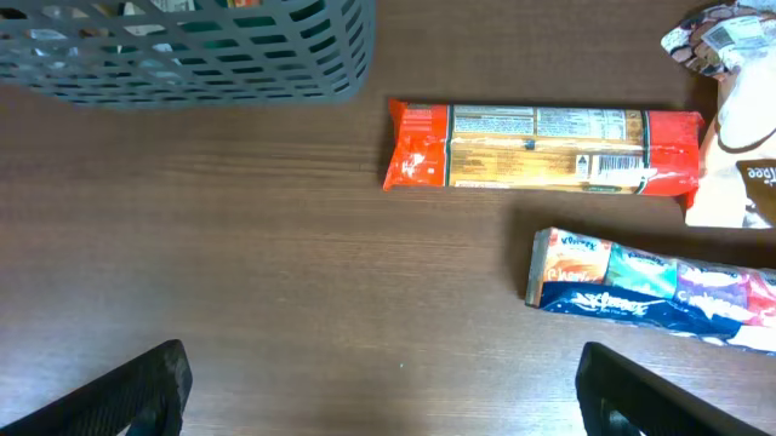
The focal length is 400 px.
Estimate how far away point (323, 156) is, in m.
0.427
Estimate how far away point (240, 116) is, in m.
0.442
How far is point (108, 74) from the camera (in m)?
0.323
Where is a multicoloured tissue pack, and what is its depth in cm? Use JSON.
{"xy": [597, 279], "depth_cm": 32.6}
